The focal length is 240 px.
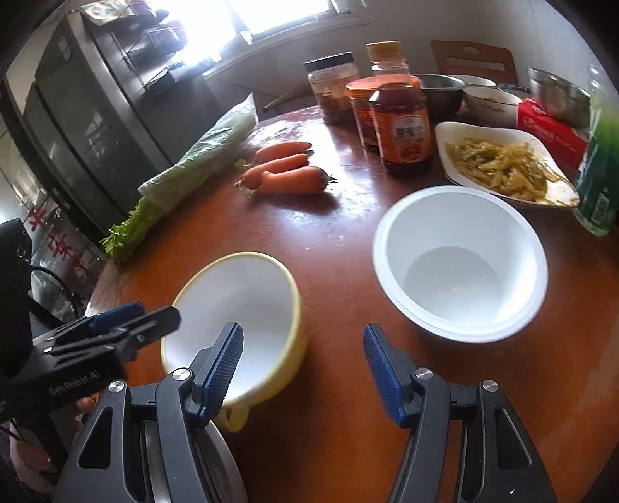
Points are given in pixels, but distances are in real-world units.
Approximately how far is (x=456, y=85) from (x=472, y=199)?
349 millimetres

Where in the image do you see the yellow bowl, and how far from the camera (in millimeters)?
[240,310], 190 millimeters

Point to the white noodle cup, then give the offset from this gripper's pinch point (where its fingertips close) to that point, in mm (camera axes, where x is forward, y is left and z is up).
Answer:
(460, 263), offset (24, -116, 37)

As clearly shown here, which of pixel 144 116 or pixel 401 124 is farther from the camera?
pixel 144 116

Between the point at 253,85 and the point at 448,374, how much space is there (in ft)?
4.629

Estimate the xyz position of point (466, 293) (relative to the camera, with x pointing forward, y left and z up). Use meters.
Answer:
(0.142, -0.115, -0.020)

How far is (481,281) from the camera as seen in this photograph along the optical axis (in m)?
0.139

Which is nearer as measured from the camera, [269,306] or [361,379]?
[361,379]

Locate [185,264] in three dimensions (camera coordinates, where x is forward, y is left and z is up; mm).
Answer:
(281, 155, 0)

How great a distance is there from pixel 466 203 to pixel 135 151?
1024 millimetres

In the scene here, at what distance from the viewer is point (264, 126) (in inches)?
21.72

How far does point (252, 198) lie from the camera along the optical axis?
12.56 inches

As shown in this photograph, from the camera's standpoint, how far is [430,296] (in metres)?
0.151

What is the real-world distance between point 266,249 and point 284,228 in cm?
3.1

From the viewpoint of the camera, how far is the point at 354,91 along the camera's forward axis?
9.40 inches

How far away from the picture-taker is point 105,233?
4.028 feet

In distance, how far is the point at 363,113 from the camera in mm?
258

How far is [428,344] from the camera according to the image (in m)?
0.137
